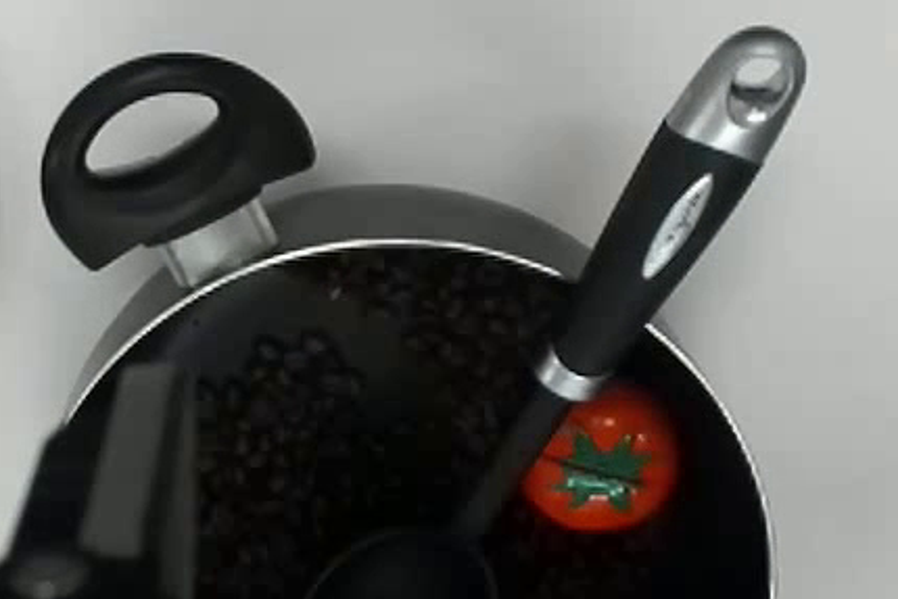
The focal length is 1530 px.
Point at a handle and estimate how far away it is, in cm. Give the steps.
Location: (136, 205)
Edge pixels: (45, 204), (277, 88)
Span in the image = √((277 - 45)² + (204 - 88)²) = 259 px
Physical span ≈ 8.0 cm
Depth = focal length · physical span / span in the image = 1530 · 8.0 / 259 = 47.3 cm
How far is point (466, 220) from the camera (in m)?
0.499
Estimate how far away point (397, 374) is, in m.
0.543
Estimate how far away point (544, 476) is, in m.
0.526
